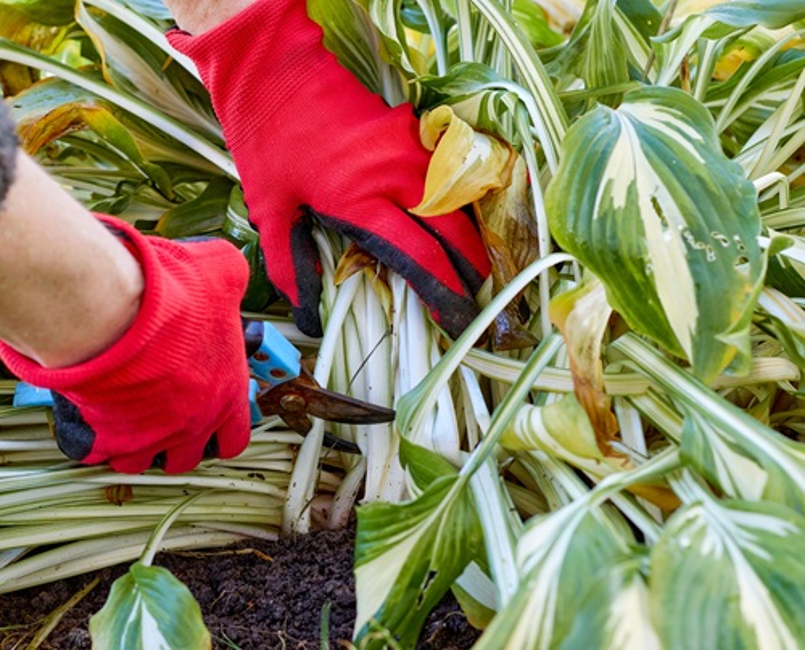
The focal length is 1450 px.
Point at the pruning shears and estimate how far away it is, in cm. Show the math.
Pixel: (274, 388)
Opposite edges: (20, 382), (393, 411)
Apparent size = sqrt((393 - 20)**2 + (411 - 382)**2) = 374 px
Actual size ~ 20.5 cm
Distance from the camera = focal length * actual size / apparent size = 1450 * 20.5 / 374 = 79.5 cm
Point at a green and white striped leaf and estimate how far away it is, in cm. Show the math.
Pixel: (662, 224)
Opposite edges: (607, 108), (726, 366)
Apparent size = sqrt((726 - 607)**2 + (366 - 108)**2) = 284 px
Actual size ~ 13.0 cm
Distance from the camera = focal length * actual size / apparent size = 1450 * 13.0 / 284 = 66.4 cm
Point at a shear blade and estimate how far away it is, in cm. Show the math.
Pixel: (317, 404)
Opposite edges: (258, 396), (393, 415)
Apparent size = sqrt((393 - 258)**2 + (415 - 396)**2) = 136 px
Actual size ~ 7.5 cm
Distance from the camera = focal length * actual size / apparent size = 1450 * 7.5 / 136 = 80.0 cm
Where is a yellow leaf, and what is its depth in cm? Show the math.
Pixel: (509, 251)
Opposite edges: (511, 348), (516, 155)
Apparent size = sqrt((516 - 511)**2 + (348 - 155)**2) = 193 px
Actual size ~ 10.9 cm
Distance from the camera = focal length * actual size / apparent size = 1450 * 10.9 / 193 = 81.9 cm
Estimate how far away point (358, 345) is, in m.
0.87
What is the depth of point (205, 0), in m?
0.85
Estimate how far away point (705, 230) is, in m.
0.66
